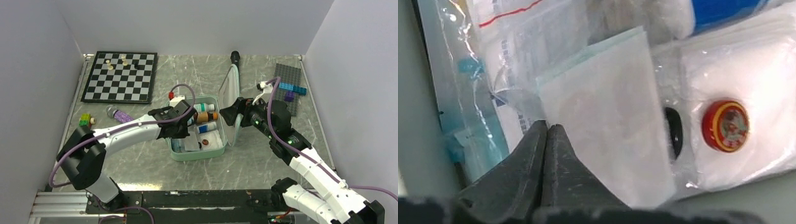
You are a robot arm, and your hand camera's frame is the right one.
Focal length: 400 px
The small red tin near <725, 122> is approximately 0.9in in width.
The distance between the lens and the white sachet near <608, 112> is 6.7in.
